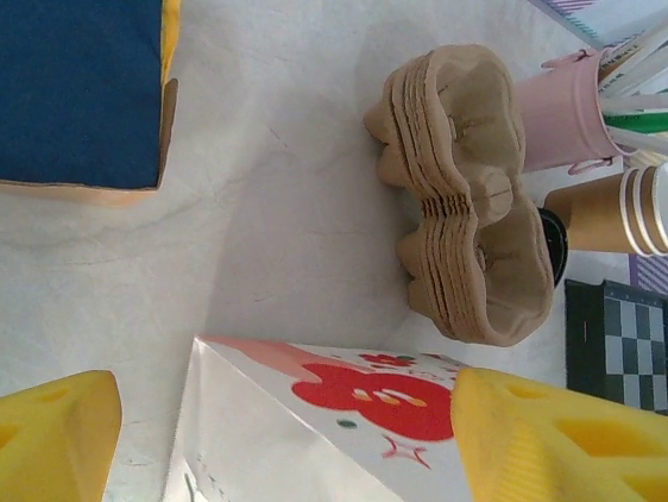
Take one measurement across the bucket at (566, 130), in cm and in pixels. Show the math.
True size ≈ 10.4 cm
Edges: (547, 62), (581, 171)
Size in the image = √((581 - 547)² + (171 - 62)²) = 114 px
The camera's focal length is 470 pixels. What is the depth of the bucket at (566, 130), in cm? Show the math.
Depth = focal length · true size / size in the image = 470 · 10.4 / 114 = 42.9 cm
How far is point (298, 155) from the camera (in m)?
0.340
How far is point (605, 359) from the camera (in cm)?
48.8
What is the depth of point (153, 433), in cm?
26.2
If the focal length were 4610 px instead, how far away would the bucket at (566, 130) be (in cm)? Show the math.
Depth = focal length · true size / size in the image = 4610 · 10.4 / 114 = 420.6 cm
